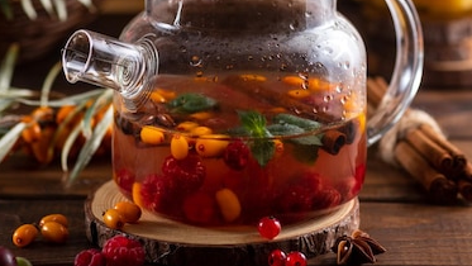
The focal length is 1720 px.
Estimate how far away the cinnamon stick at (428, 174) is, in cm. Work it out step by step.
Opposite edges: (394, 149), (455, 201)
Physical size ≈ 4.0 cm
Size in the image = √((455 − 394)² + (201 − 149)²) = 80 px
Distance = focal length × physical size ÷ size in the image = 1720 × 4.0 ÷ 80 = 86.0 cm
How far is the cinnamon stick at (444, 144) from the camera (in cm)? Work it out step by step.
Opposite edges: (425, 124), (462, 175)
Physical size ≈ 3.2 cm
Size in the image = √((462 − 425)² + (175 − 124)²) = 63 px
Distance = focal length × physical size ÷ size in the image = 1720 × 3.2 ÷ 63 = 87.4 cm
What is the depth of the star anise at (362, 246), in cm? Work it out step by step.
Opposite edges: (334, 250), (385, 250)
Physical size ≈ 2.3 cm
Size in the image = 385 − 334 = 51 px
Distance = focal length × physical size ÷ size in the image = 1720 × 2.3 ÷ 51 = 77.6 cm
